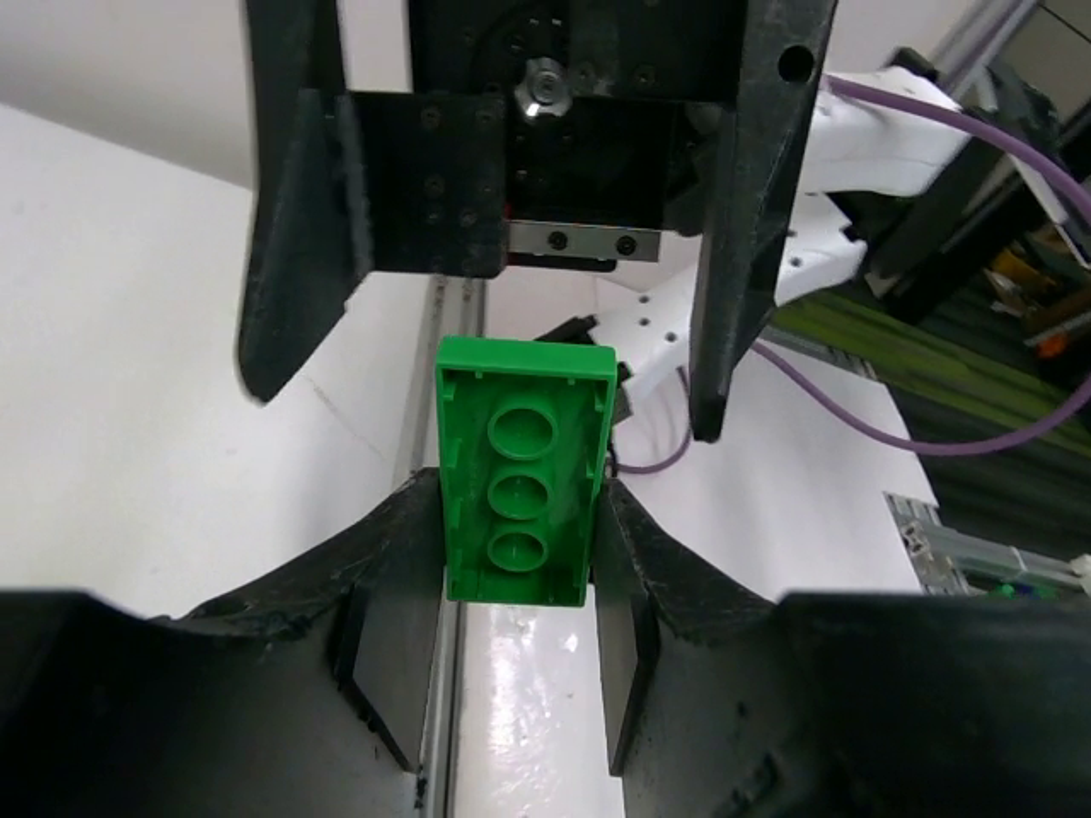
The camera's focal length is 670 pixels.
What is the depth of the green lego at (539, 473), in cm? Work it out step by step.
True span ≈ 3.1 cm
Edge pixels: (440, 468), (603, 477)
Span in the image = √((603 − 440)² + (477 − 468)²) = 163 px
Distance from the camera = focal length × true span / span in the image = 670 × 3.1 / 163 = 12.7 cm
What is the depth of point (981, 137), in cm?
37.8
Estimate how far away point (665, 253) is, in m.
0.775
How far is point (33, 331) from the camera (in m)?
0.473
